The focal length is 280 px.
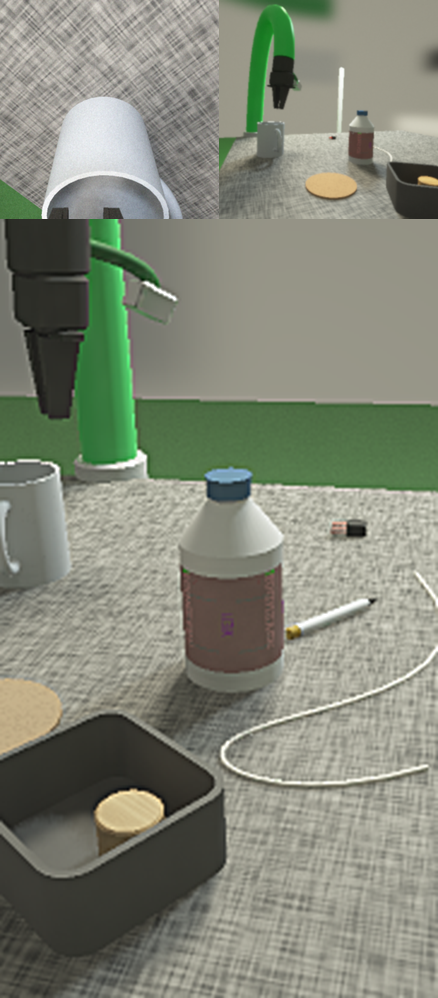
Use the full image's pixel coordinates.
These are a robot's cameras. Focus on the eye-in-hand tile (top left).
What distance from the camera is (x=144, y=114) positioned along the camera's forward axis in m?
0.242

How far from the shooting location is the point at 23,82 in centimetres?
22.4

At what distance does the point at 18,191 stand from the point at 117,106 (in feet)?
0.480

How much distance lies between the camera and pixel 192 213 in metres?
0.301

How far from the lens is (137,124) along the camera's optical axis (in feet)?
0.702

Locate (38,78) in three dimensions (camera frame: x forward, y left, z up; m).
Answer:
(0.223, 0.059, 0.025)

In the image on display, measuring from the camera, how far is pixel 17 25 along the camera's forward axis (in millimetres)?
203

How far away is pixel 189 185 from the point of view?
28.3cm

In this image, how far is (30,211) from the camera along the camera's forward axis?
54.57 inches

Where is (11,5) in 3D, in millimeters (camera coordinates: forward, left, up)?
(196, 71, 75)

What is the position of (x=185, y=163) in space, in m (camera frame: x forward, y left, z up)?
(0.269, -0.073, -0.052)

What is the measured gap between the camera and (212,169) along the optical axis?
273mm

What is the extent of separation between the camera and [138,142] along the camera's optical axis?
18.8 centimetres
